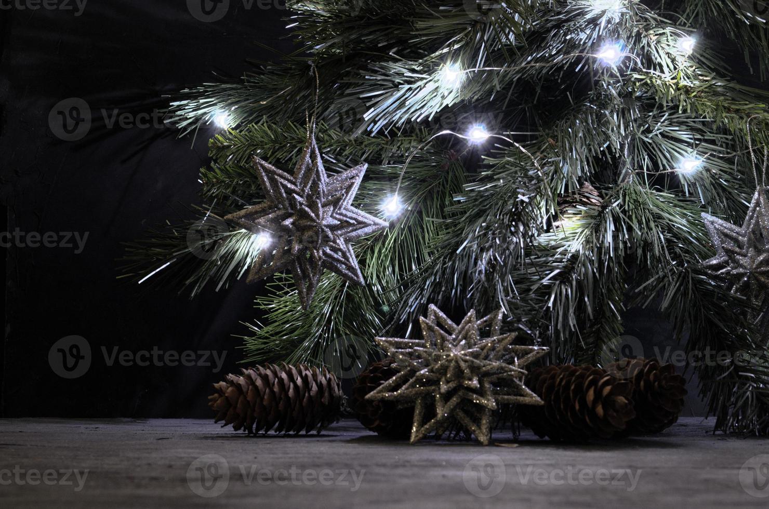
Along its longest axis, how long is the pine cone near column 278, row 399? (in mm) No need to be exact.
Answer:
It comes to about 91 mm.
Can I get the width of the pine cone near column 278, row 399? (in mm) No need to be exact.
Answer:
Approximately 46 mm.
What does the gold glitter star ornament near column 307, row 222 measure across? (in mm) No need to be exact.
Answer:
It measures about 110 mm.
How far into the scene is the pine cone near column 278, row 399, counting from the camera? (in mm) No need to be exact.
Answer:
Close to 616 mm.
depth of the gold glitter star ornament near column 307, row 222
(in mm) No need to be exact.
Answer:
Roughly 609 mm.
